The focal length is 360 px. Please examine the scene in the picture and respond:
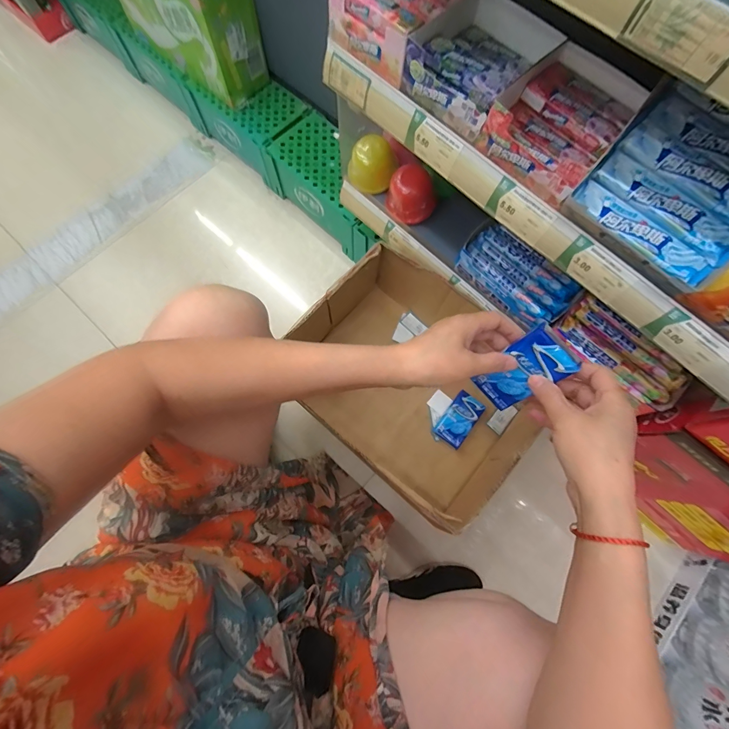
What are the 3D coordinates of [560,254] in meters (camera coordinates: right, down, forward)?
(0.206, -0.116, 0.379)

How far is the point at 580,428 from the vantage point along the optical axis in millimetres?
284

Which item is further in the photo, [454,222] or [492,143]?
[454,222]

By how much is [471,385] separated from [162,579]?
542 mm

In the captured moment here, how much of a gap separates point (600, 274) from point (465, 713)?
40.2 cm

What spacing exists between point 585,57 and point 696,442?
1.462 ft

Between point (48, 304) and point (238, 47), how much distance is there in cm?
67.3

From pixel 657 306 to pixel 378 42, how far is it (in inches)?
15.54

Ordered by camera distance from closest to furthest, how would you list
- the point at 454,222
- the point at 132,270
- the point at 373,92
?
the point at 373,92
the point at 454,222
the point at 132,270

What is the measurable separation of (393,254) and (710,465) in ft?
1.631

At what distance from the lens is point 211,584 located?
0.844ft

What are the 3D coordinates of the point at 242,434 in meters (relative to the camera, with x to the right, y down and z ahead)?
(-0.128, 0.073, 0.376)

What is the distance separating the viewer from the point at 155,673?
0.198 m

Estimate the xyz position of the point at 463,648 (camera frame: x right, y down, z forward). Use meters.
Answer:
(0.083, 0.240, 0.304)

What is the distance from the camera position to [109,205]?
845 millimetres

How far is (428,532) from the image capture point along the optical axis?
0.701 meters

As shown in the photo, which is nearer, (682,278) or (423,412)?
(682,278)

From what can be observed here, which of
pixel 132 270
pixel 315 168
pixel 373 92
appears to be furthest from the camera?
pixel 132 270

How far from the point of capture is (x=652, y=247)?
322 mm

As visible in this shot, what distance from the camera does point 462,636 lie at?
31.3 centimetres

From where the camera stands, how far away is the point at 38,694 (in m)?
0.152

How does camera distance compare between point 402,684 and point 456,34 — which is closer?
point 402,684

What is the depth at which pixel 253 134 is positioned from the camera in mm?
778
